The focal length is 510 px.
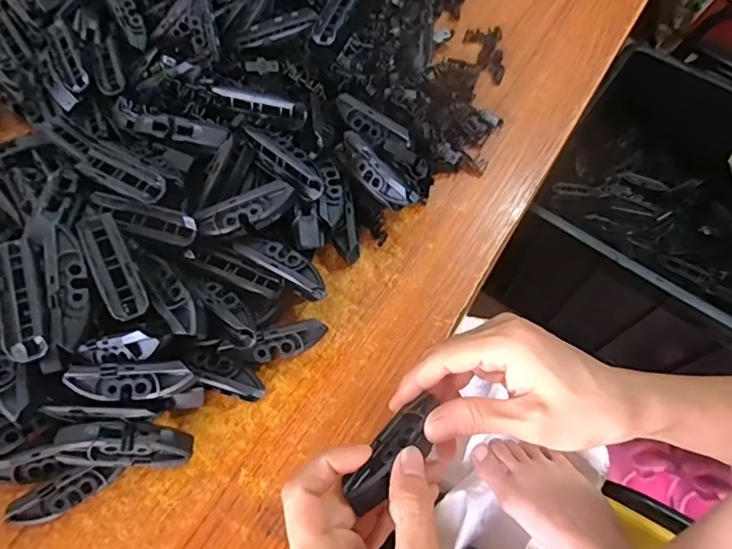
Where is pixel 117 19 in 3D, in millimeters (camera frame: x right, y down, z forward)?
(-218, -224, 450)

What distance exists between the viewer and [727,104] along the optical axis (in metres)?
0.859

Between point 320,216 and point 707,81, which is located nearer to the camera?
point 320,216

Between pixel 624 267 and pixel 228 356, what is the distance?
58.0 centimetres

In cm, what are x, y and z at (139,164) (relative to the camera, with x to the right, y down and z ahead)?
(-14.9, -7.3, 33.9)

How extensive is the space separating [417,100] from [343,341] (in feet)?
0.676

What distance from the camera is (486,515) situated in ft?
1.699

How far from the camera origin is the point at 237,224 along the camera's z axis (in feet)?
1.106

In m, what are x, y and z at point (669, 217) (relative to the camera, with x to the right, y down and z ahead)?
(0.489, -0.092, 0.825)

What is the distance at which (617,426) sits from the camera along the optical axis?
24.9cm

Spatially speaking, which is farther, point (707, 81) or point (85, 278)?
point (707, 81)

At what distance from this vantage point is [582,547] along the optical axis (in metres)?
0.425

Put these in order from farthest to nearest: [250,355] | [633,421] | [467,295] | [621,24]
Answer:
[621,24]
[467,295]
[250,355]
[633,421]

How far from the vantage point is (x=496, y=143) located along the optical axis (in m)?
0.423

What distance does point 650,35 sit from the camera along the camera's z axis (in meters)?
1.242

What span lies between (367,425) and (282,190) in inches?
6.41

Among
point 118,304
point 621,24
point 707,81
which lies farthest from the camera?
point 707,81

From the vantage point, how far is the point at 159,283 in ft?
1.008

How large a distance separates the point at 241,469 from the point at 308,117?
246 mm

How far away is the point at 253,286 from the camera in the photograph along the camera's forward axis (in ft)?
1.076

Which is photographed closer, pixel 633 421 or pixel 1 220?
pixel 633 421

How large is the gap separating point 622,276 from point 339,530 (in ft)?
1.993

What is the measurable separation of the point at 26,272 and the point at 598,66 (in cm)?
47.1
